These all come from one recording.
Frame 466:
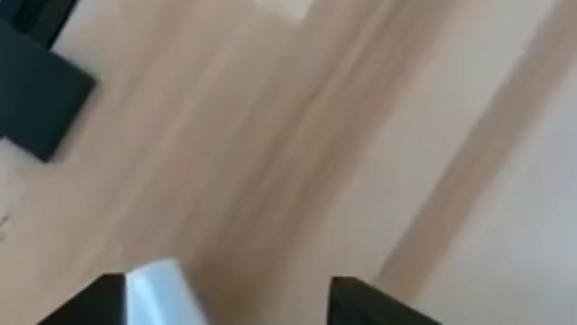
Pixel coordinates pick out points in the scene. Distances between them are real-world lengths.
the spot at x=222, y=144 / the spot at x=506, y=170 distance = 0.06 meters.
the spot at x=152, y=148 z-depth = 0.15 meters.
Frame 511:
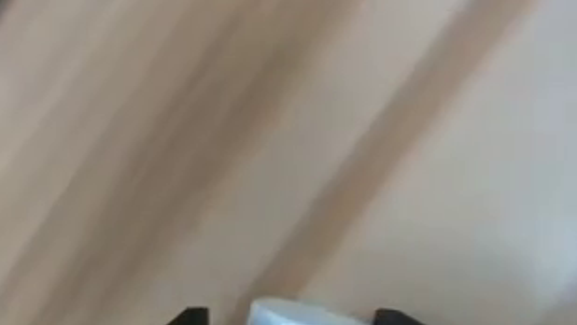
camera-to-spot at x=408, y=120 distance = 0.11 meters.
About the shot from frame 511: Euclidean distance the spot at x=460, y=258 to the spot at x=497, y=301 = 0.01 meters.
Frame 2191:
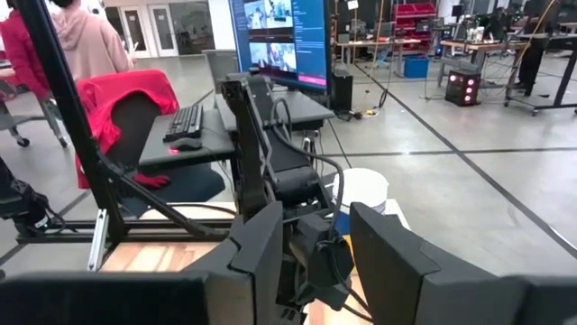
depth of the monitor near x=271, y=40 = 1.19 meters.
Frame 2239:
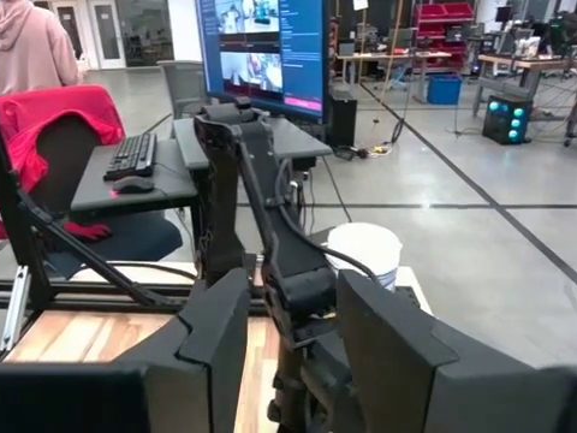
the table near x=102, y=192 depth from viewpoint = 1.11 meters.
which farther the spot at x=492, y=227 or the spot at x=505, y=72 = The spot at x=505, y=72.
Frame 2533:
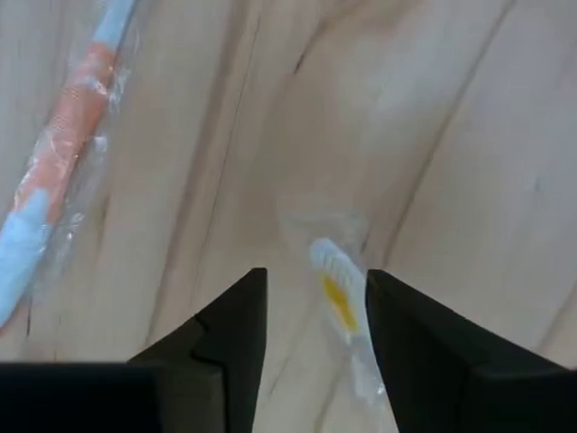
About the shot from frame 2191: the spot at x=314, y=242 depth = 0.34 meters.
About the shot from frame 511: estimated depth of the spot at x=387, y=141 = 0.11 meters.
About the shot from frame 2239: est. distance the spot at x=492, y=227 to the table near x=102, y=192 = 2.78 meters.
